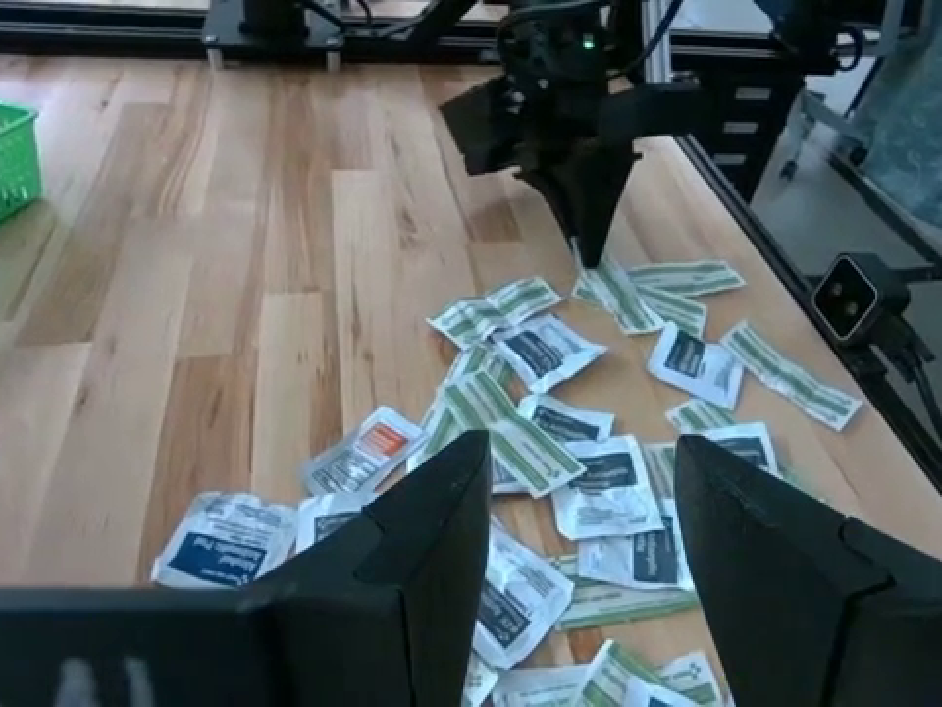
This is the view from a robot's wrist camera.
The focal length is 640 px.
After a 10 centimetres push forward along its pointing axis, is the end effector still shy of the green-and-white strip packet at (827, 403)?
yes
I'm aiming for the wipe packet at (232, 537): left or right from here?
left
How far is it, along the gripper's heading, from the fingertips to the wipe packet at (232, 537)? Give it in cm. Digits only.
14.1
how much do we shift the wrist sideways to center the fingers on the green-and-white strip packet at (827, 403)
Give it in cm.
right 16.6
What's the image-vertical offset of the wipe packet at (232, 537) from the gripper's line in the wrist camera? Give it in cm.
down 11.6
